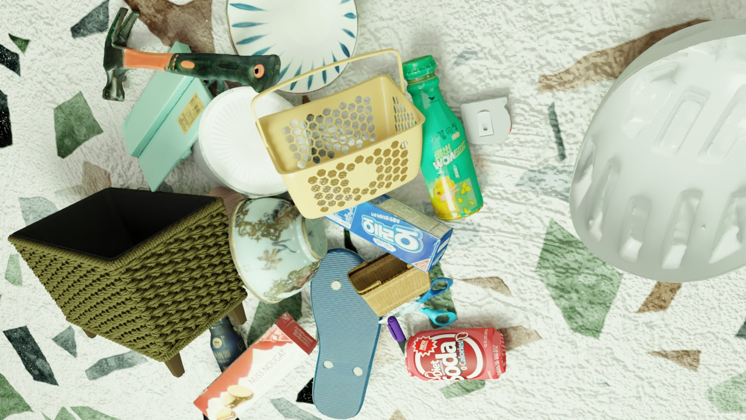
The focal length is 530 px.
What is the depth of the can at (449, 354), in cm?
80.9
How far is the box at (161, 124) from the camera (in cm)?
78.6
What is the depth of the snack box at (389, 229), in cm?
74.0
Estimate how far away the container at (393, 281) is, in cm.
77.6
